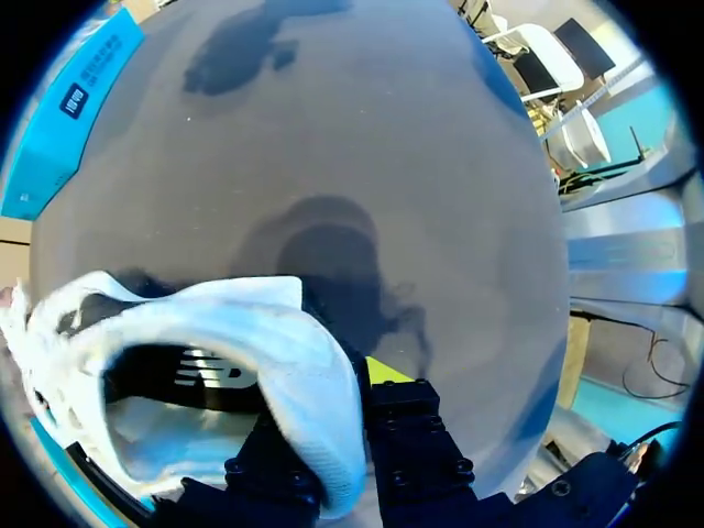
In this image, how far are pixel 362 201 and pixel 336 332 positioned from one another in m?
0.095

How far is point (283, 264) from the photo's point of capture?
15.7cm

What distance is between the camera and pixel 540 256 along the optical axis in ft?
0.595

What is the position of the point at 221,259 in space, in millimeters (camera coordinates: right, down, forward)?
(-94, -7, 152)

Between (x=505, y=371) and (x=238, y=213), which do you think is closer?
(x=238, y=213)

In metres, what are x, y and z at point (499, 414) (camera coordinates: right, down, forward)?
(0.161, 0.156, 0.175)

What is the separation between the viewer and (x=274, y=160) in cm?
15.7

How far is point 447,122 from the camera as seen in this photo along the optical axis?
0.172 meters

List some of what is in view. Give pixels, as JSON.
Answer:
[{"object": "heel collar", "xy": [319, 419]}]

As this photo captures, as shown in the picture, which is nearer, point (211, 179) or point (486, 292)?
point (211, 179)

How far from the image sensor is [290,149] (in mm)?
158

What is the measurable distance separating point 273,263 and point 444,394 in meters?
0.176

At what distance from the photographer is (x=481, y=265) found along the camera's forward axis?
0.173 meters

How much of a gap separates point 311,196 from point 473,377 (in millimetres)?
204

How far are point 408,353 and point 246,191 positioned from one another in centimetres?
17.2

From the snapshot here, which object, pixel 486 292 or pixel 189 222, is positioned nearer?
pixel 189 222

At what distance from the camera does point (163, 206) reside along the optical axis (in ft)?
0.479

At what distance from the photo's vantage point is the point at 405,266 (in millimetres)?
166
